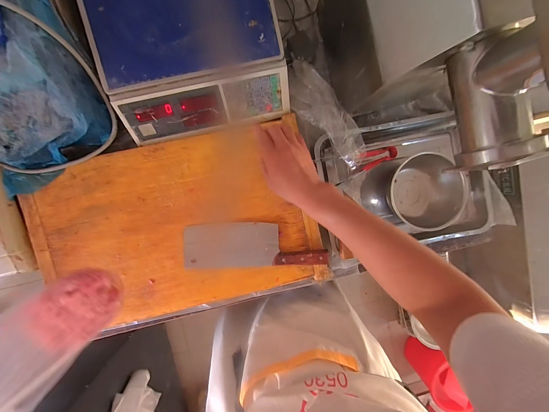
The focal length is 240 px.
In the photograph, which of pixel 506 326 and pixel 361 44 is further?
pixel 361 44

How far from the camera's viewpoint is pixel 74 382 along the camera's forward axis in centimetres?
72.7

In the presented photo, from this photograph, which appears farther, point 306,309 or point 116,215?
point 306,309

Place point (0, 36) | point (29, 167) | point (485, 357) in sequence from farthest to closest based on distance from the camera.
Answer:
point (29, 167) → point (0, 36) → point (485, 357)

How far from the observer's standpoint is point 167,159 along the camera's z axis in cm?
48.9

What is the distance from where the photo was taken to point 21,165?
1.462 ft

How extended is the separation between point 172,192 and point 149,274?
181 millimetres

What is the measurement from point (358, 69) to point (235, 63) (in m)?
0.21

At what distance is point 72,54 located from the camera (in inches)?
15.15

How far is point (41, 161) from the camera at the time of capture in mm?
459

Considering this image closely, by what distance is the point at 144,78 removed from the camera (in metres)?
0.41

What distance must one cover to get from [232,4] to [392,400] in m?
0.68

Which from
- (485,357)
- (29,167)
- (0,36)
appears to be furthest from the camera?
(29,167)

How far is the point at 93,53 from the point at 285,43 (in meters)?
0.37

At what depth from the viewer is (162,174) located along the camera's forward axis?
0.49 m

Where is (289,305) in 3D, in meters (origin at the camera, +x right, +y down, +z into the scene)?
(0.038, 0.254, 0.604)

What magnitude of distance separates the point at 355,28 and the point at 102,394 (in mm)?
1231

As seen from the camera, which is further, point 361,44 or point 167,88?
point 167,88

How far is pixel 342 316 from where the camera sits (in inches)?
19.99

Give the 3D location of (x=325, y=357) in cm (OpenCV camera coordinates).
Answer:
(8.5, 25.1, 39.2)

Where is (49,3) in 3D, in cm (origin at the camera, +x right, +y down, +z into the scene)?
(-35.1, -31.6, 36.9)

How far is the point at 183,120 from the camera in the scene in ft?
1.58

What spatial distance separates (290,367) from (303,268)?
0.19m
